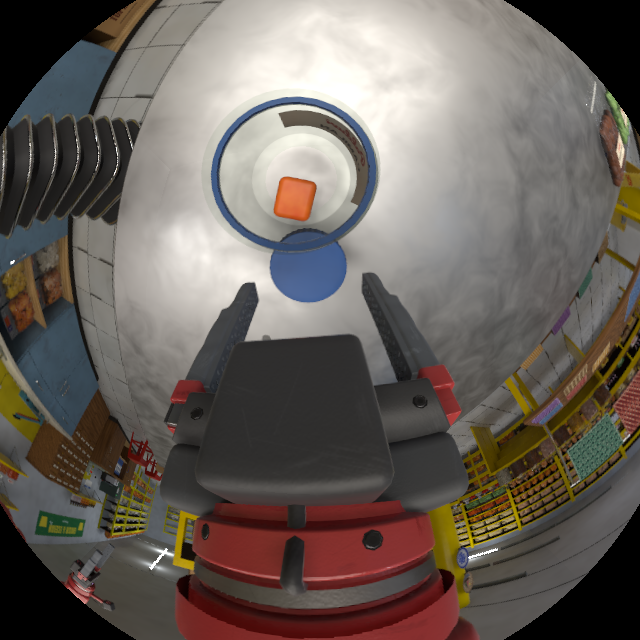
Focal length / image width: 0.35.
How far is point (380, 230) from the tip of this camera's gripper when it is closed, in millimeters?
86

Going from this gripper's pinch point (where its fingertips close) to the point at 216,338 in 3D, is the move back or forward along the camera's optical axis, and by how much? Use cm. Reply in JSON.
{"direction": "back", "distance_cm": 6.2}

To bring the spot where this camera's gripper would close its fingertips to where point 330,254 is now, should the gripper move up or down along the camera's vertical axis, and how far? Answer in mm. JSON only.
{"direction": "up", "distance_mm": 30}

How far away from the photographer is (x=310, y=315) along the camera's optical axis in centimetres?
23.5

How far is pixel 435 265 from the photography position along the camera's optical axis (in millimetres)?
206

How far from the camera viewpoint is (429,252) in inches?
7.78

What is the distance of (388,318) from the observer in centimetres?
11.1

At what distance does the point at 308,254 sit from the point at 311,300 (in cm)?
4.5

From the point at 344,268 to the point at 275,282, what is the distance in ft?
0.205

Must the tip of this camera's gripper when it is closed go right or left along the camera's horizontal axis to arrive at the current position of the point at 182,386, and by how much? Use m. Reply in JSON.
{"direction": "left", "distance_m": 0.047}

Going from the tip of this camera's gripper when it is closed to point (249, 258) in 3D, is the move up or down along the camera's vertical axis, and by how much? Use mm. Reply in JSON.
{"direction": "up", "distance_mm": 32}

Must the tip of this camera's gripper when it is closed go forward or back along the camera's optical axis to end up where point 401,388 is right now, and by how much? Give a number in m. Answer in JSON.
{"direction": "back", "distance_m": 0.105}

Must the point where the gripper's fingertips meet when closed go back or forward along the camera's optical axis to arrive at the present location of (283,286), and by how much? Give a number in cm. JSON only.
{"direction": "forward", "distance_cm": 3.1}

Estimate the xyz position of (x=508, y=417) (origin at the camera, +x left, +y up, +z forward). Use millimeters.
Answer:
(-3266, -1689, 2604)

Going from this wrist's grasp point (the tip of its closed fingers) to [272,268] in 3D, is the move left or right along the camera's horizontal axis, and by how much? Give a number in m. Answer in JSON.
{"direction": "left", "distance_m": 0.033}

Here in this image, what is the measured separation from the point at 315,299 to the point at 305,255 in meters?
0.044

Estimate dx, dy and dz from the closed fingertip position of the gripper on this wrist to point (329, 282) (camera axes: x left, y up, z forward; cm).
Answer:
(-1.7, 0.8, 3.1)

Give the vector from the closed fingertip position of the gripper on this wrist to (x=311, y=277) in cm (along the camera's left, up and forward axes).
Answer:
(-0.1, 1.2, 2.7)

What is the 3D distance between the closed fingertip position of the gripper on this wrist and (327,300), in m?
0.061

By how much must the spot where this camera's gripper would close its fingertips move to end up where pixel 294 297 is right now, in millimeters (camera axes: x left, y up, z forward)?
(15, -4, 38)
